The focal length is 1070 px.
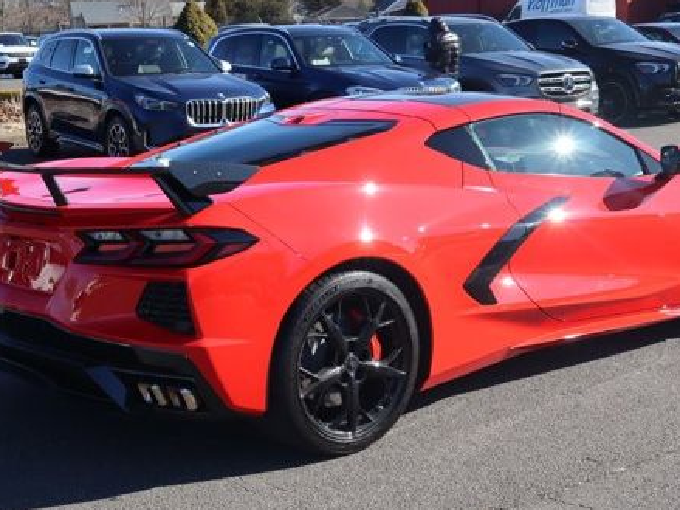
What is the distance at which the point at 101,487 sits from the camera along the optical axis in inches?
158

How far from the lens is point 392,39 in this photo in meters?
16.9

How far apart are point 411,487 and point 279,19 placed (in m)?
60.1

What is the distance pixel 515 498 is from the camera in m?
3.81

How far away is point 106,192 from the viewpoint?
4449 mm

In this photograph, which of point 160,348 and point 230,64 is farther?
point 230,64

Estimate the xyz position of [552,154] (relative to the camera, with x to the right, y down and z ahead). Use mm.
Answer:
(1039, -493, 5234)

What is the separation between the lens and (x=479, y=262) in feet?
15.3

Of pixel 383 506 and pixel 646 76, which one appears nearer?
pixel 383 506

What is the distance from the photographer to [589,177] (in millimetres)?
5255

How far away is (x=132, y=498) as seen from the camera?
12.9 ft

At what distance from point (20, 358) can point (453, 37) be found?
38.2ft

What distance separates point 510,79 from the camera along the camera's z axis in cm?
1564

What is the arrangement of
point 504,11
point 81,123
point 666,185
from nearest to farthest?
1. point 666,185
2. point 81,123
3. point 504,11

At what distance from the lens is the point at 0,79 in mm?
39120

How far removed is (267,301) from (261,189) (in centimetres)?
50

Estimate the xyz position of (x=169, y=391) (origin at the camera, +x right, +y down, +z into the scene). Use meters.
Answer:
(-0.62, 0.50, 3.94)

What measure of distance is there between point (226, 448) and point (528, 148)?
2.05 meters

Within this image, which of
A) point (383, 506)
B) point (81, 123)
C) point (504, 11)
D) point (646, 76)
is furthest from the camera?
point (504, 11)

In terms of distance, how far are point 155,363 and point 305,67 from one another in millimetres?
10630

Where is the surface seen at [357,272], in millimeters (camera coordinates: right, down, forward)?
(67, 67, 4226)

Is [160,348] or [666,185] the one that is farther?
[666,185]

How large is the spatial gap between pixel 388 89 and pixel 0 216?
927 cm
